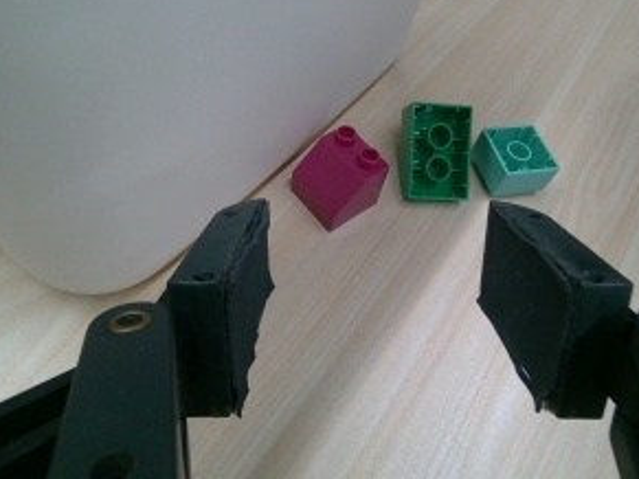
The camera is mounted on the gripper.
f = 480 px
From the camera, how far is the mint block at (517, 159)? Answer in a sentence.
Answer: In this image, the depth of the mint block at (517, 159) is roughly 9.6 inches.
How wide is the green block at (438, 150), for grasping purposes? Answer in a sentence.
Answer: The real width of the green block at (438, 150) is roughly 1.4 inches.
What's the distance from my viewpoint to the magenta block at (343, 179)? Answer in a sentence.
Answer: The camera sees the magenta block at (343, 179) at a depth of 8.5 inches.
